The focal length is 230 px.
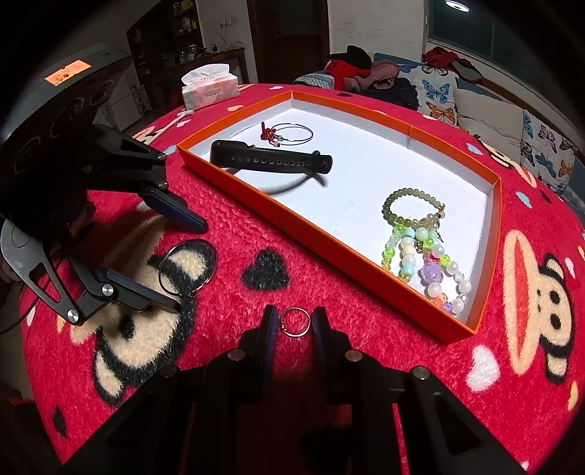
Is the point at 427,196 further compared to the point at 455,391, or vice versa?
the point at 427,196

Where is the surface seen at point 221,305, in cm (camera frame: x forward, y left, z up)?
(13.0, 4.5, -3.3)

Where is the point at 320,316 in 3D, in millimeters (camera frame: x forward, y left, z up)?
(111, -13, -33)

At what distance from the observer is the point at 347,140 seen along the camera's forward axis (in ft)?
0.74

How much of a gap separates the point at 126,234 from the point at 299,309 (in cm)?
17.9

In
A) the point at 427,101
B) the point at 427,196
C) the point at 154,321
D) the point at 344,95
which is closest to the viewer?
the point at 154,321

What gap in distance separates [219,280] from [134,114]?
15.305 feet

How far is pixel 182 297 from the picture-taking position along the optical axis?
0.438 ft

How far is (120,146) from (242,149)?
100 millimetres

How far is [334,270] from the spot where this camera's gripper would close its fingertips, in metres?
0.04

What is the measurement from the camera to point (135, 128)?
101.14 inches

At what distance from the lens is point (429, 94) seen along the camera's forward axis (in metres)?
1.02

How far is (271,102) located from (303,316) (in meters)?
0.28

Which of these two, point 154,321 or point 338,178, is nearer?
point 154,321

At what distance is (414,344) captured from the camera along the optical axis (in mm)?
110

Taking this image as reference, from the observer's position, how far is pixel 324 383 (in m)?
0.07

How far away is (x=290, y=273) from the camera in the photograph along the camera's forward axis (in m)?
0.14

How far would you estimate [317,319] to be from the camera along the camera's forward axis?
0.11 meters

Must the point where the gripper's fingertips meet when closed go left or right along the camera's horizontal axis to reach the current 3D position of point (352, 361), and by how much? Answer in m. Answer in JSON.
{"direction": "right", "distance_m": 0.021}

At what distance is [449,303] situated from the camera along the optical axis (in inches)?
4.53

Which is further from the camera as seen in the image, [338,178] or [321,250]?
[338,178]

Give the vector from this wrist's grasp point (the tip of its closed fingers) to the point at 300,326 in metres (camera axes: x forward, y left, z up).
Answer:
(-0.007, -0.003, -0.006)

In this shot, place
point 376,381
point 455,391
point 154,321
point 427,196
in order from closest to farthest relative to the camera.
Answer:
1. point 376,381
2. point 455,391
3. point 154,321
4. point 427,196

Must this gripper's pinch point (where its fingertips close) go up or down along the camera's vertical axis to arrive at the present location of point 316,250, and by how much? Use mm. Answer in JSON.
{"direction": "up", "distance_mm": 38}

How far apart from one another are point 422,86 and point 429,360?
66.49 inches

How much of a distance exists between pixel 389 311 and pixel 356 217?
0.241 ft

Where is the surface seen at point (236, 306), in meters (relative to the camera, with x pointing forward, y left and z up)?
(0.130, 0.035, -0.033)
